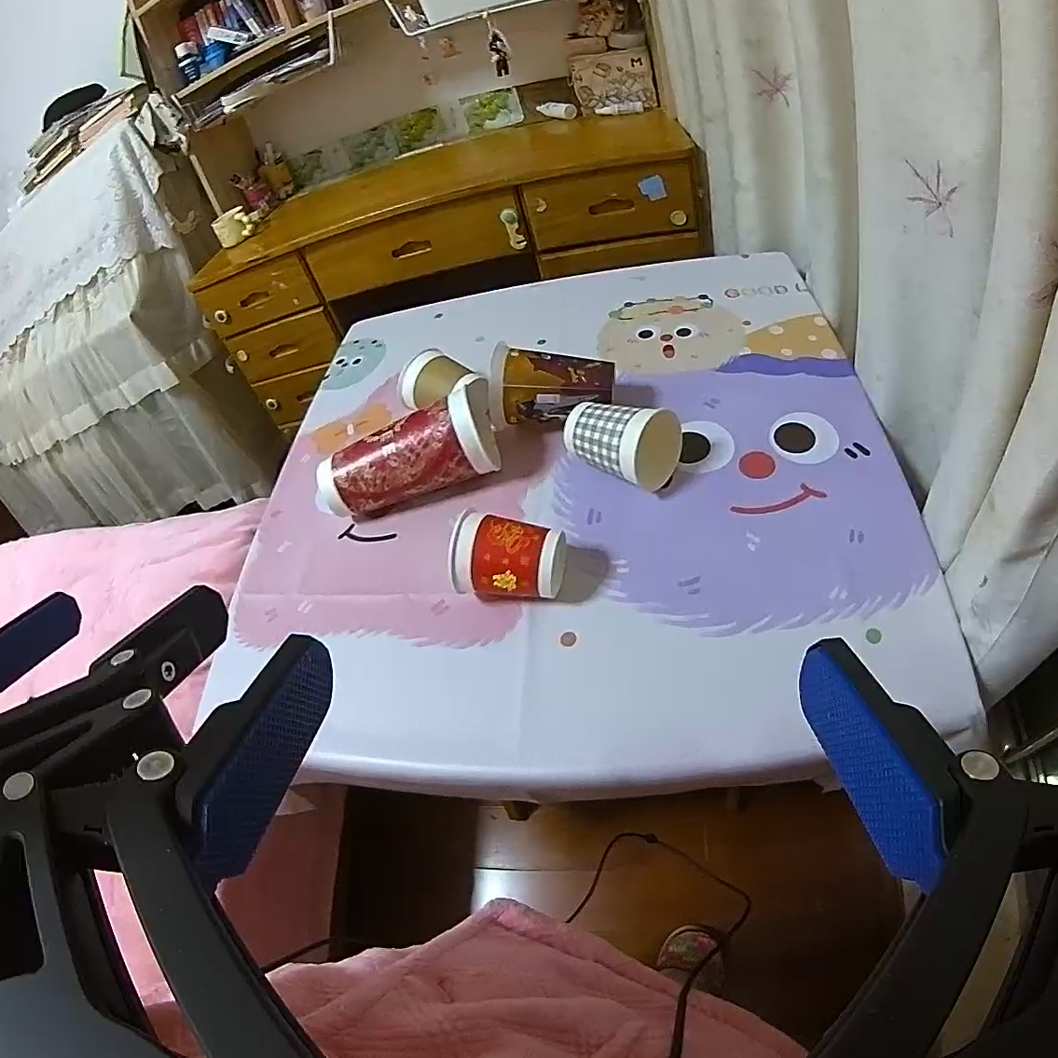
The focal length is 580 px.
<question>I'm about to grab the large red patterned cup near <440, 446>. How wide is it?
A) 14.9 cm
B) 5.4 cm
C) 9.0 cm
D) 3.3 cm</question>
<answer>C</answer>
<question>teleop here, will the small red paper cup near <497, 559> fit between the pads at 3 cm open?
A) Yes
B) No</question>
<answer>B</answer>
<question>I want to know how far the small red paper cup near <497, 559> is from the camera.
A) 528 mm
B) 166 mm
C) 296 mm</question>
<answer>A</answer>
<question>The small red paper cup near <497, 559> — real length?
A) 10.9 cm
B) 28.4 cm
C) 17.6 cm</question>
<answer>A</answer>
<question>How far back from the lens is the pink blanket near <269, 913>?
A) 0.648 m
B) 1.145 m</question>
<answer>A</answer>
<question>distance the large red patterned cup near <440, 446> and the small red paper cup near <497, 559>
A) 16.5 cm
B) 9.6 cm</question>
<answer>A</answer>
